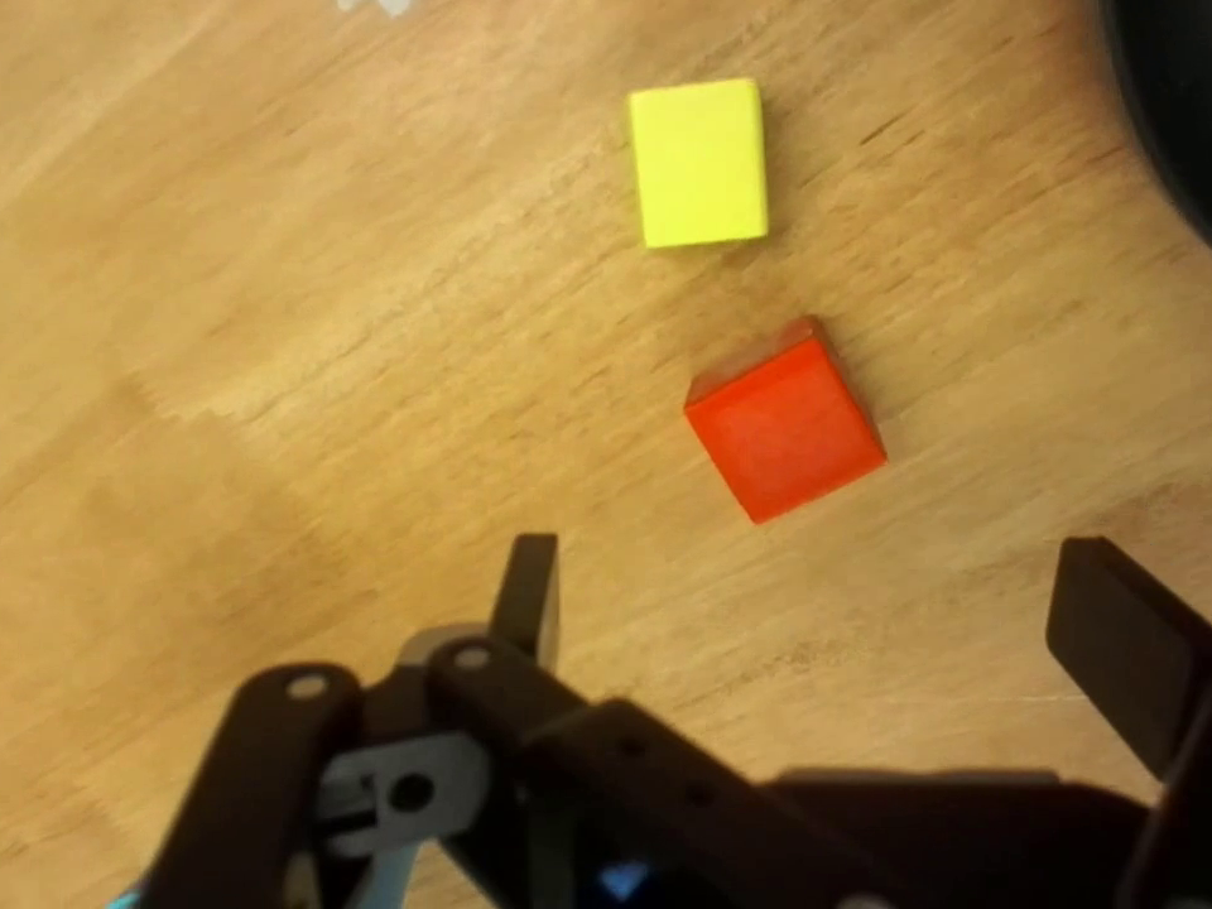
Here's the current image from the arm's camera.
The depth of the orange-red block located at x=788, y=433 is 0.221 metres.
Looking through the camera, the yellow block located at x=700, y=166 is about 0.204 metres away.
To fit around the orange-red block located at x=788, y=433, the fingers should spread 0.037 metres.
